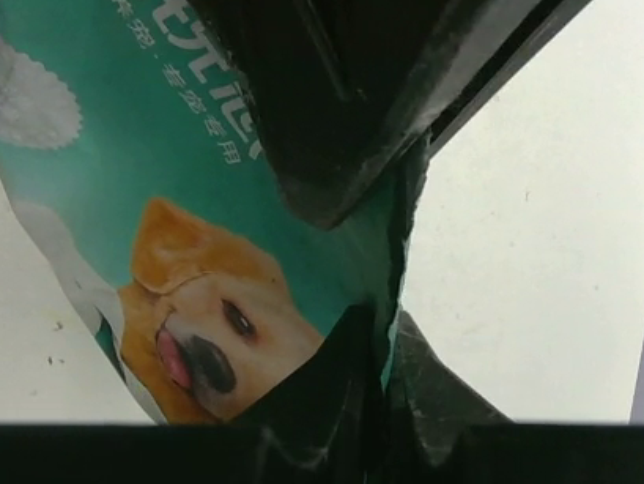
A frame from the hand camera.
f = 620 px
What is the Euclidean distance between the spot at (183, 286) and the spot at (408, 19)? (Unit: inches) Straight line: 6.0in.
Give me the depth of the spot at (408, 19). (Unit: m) 0.067m, roughly.
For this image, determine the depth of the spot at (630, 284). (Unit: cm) The depth is 64.1cm.
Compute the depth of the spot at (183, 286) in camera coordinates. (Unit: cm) Somewhere near 20.4cm.
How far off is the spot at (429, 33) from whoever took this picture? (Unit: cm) Its depth is about 6.6cm.
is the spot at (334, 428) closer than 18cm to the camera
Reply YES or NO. YES
